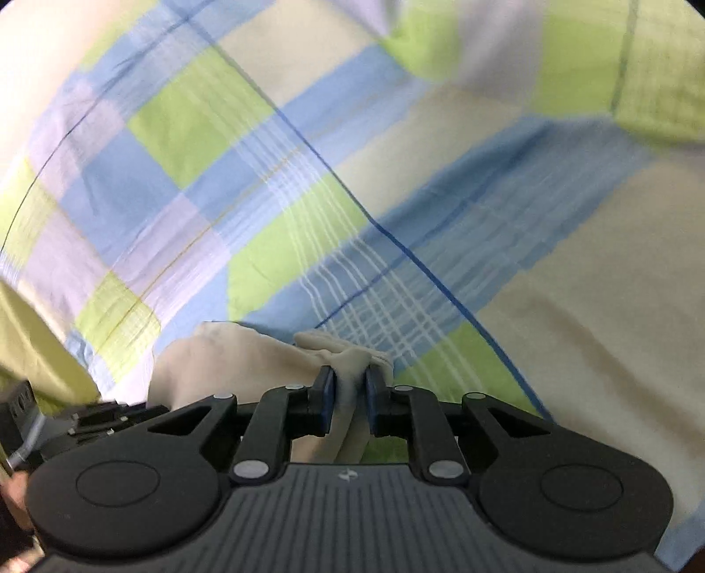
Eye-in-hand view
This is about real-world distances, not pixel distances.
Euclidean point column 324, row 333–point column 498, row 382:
112 mm
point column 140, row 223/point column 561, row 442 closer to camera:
Point column 561, row 442
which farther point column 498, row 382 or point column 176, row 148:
Point column 176, row 148
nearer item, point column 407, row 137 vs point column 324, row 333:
Point column 324, row 333
